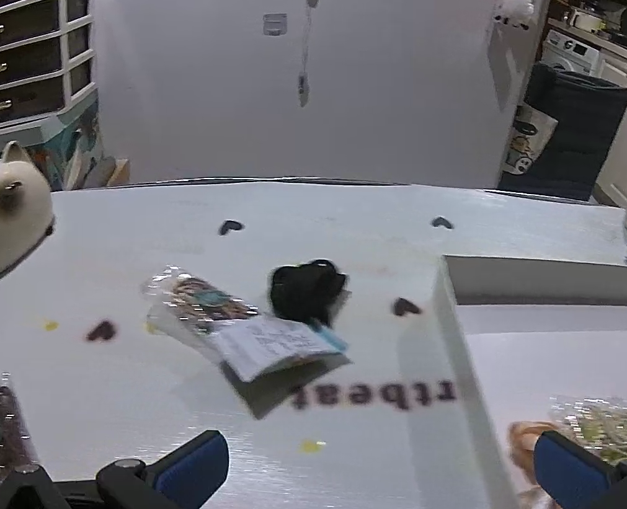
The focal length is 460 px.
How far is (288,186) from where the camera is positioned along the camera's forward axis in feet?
2.06

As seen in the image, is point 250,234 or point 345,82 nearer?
point 250,234

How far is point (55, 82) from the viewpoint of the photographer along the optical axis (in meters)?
0.88

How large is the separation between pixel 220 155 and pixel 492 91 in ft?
2.50

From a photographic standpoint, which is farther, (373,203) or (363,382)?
(373,203)

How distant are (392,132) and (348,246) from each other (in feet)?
2.62

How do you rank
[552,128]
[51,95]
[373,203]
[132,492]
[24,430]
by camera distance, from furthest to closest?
[552,128], [51,95], [373,203], [24,430], [132,492]

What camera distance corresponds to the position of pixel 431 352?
39.6 cm

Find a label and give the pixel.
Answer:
(240, 328)

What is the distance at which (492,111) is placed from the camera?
3.910 feet

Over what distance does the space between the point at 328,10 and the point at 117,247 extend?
2.727 feet

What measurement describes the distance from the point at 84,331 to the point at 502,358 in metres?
0.40

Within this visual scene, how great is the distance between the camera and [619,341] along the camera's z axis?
40.6 centimetres

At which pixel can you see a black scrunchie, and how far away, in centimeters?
(308, 287), 39.9 centimeters

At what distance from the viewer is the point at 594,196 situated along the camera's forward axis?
7.627 ft

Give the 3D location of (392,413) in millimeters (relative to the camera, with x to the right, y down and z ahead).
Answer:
(61, 124, 344)

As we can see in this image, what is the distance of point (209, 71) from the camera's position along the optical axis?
1120 millimetres

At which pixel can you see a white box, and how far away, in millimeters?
(562,272), 439 millimeters

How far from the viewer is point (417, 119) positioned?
120.9 cm

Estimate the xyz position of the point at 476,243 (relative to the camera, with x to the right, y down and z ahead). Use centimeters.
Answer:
(19.6, -1.6, 53.8)
